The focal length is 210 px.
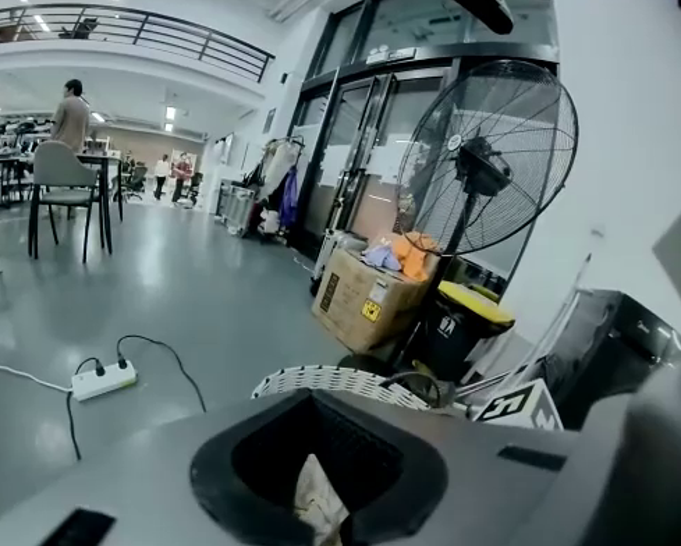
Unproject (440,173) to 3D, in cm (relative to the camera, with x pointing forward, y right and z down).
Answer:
(174.1, 90.1, -87.9)

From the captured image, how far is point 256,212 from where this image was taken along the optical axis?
111.87 inches

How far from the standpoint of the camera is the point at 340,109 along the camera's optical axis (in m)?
2.54

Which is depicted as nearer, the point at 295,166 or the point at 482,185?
the point at 482,185

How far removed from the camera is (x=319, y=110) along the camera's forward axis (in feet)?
9.60

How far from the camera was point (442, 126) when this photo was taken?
5.379ft

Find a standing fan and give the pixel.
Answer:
[492, 162]

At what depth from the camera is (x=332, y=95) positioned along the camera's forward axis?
2514 mm

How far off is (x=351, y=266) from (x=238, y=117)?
5590 millimetres

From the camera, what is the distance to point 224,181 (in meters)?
3.48

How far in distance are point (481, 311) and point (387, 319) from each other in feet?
1.56

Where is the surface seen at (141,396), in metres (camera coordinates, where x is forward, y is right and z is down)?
(0.436, -0.640, 0.405)

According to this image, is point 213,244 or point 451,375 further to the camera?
point 213,244

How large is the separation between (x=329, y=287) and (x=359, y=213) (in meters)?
1.30

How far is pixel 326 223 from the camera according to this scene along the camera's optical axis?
2.57 meters

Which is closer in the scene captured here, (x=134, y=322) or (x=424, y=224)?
(x=134, y=322)

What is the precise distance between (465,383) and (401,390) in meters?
1.19

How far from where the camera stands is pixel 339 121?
2.56 metres
